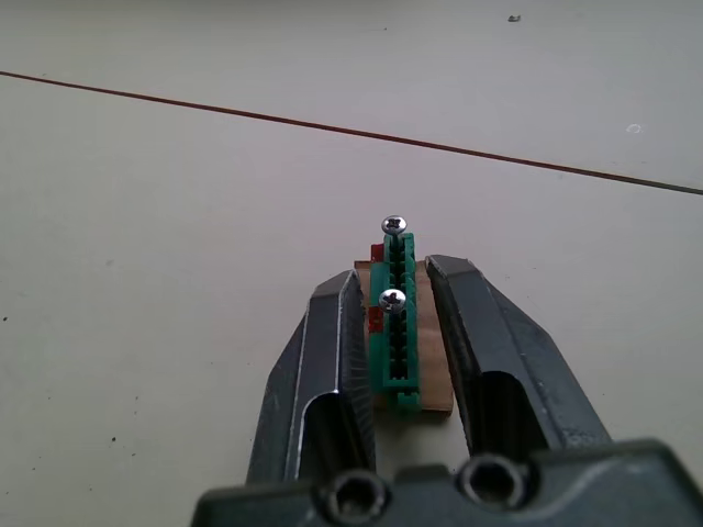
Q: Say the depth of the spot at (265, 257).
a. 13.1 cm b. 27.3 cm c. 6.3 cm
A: a. 13.1 cm
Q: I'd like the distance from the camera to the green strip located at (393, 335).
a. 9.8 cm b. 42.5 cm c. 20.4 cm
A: a. 9.8 cm
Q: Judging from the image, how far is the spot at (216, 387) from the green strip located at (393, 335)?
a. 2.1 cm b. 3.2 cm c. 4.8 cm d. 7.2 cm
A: c. 4.8 cm
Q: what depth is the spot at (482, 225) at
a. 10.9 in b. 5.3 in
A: b. 5.3 in
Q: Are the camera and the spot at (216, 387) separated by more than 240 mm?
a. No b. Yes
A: a. No
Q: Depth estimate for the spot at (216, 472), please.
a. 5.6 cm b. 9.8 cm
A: b. 9.8 cm
